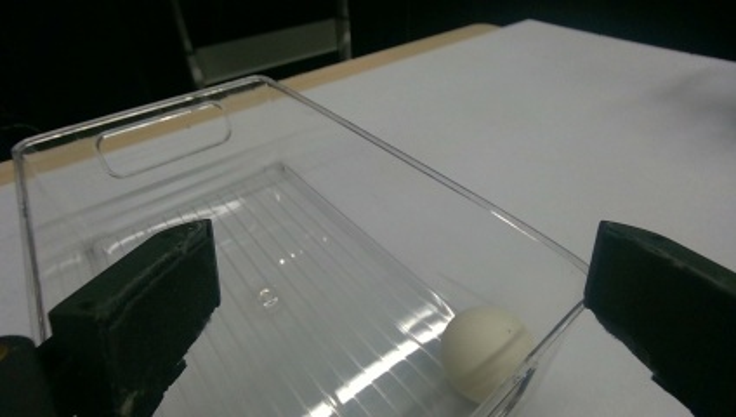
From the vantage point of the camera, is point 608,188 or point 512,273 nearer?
point 512,273

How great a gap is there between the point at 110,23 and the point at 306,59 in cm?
106.1

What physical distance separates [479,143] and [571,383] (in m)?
0.22

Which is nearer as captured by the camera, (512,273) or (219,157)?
(512,273)

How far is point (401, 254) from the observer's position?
241 mm

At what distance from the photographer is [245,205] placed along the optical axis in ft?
0.92

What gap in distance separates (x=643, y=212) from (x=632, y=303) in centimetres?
24.1

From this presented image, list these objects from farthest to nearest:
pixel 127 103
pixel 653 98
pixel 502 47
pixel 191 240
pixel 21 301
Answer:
pixel 127 103, pixel 502 47, pixel 653 98, pixel 21 301, pixel 191 240

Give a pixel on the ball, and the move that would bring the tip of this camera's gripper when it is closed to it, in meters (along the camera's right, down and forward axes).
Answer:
[485,350], offset (0.037, 0.051, 0.039)

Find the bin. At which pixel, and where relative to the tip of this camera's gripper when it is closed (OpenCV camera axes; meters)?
(287,287), offset (-0.057, 0.040, 0.109)

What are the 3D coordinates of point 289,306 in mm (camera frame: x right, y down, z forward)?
(-43, 56, 212)

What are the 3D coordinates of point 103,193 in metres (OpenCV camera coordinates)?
(-0.211, -0.011, 0.299)

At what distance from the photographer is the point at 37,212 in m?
0.18

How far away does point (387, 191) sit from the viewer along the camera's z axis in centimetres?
20.9

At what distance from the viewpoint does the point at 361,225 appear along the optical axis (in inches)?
10.40

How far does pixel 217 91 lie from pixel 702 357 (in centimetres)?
27.5

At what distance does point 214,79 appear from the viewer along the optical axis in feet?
5.38

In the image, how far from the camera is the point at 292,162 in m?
0.33

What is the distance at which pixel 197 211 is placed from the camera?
27.9 centimetres
